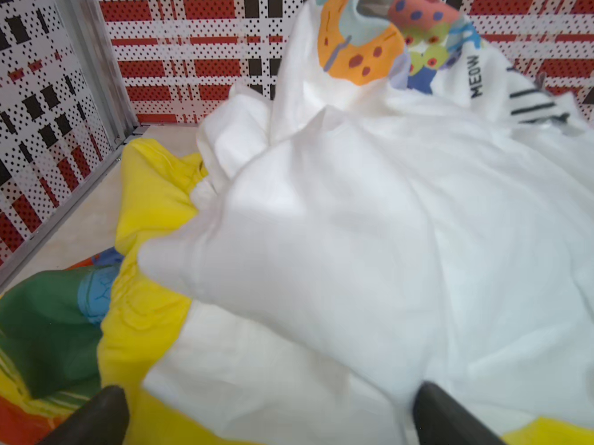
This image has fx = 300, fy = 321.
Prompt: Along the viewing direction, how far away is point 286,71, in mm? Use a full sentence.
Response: The estimated depth of point 286,71 from the camera is 162 mm.

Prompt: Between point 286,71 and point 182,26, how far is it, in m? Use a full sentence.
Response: The actual distance between point 182,26 and point 286,71 is close to 0.339 m.

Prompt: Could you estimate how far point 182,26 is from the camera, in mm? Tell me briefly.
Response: The distance from the camera to point 182,26 is 407 mm.

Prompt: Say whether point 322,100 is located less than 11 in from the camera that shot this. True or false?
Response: True

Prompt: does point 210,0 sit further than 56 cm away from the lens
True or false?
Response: False

